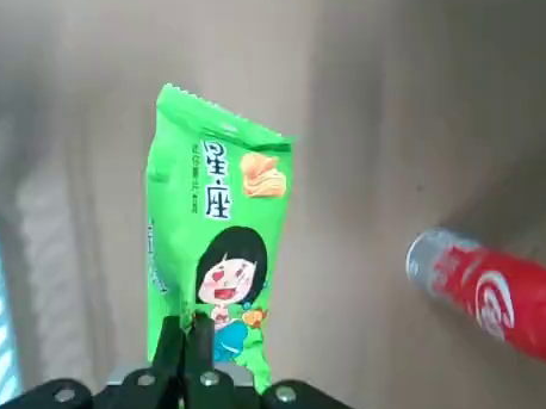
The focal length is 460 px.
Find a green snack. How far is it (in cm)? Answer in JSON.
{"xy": [215, 234], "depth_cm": 14.6}
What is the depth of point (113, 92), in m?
0.328
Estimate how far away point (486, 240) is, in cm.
37.3
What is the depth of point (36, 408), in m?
0.097
